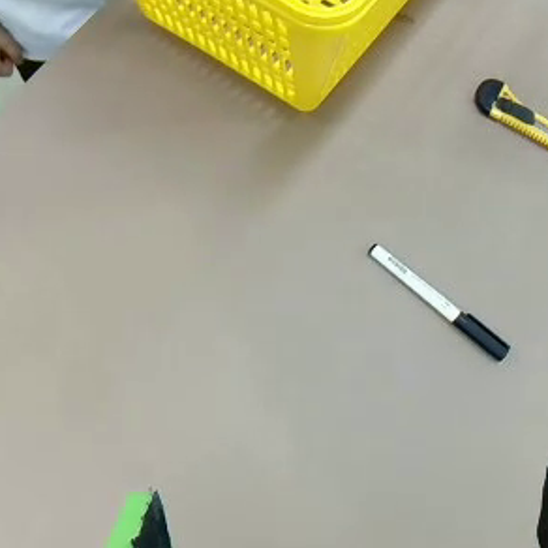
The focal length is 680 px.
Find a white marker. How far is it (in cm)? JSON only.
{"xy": [400, 271], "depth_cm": 53.3}
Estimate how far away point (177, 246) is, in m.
0.536
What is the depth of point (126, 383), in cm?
50.7
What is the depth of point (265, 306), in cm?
52.7
